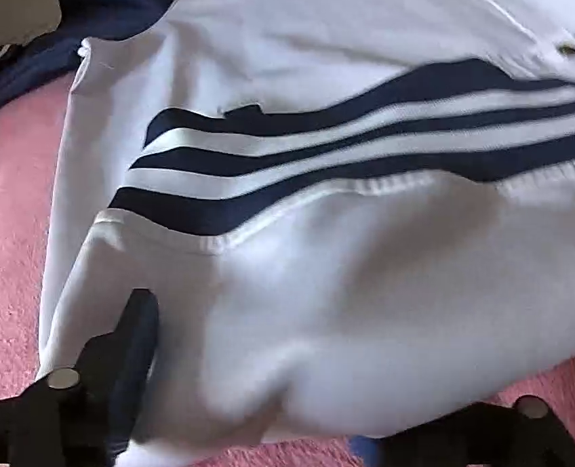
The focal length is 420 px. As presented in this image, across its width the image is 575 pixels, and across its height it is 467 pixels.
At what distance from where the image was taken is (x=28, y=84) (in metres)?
0.288

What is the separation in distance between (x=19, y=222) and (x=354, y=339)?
194 millimetres

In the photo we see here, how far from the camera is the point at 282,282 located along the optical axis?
99mm

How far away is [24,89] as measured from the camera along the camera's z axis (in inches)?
11.45

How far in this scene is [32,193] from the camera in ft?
0.668

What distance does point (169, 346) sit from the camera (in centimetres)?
9.9

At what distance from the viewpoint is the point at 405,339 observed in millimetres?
78

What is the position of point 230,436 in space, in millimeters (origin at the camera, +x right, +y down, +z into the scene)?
(-11, 46, 86)

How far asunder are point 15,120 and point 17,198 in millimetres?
108

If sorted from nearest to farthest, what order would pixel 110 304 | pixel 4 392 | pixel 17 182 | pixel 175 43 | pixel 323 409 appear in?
pixel 323 409, pixel 110 304, pixel 4 392, pixel 17 182, pixel 175 43

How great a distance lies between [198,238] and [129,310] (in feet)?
0.102

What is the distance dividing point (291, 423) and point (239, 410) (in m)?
0.012

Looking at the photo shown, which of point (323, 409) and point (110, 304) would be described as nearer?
point (323, 409)

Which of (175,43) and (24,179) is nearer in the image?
(24,179)

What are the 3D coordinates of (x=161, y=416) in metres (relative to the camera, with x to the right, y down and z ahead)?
(-0.027, 0.043, 0.086)

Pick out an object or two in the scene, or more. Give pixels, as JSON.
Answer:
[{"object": "white jacket", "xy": [301, 25]}]

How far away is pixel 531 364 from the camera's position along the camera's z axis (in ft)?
0.244

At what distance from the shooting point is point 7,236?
0.621 feet
